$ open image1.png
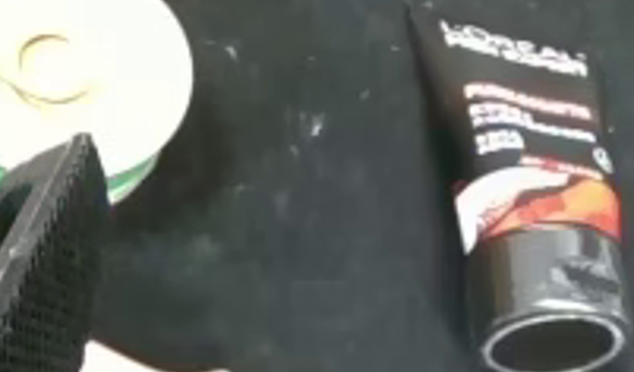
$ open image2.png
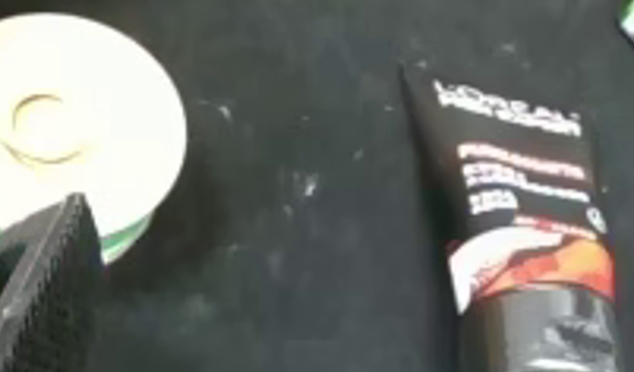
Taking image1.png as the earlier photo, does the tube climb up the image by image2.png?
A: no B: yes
A
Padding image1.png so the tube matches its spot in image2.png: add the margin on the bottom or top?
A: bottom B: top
B
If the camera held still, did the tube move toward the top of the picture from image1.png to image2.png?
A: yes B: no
B
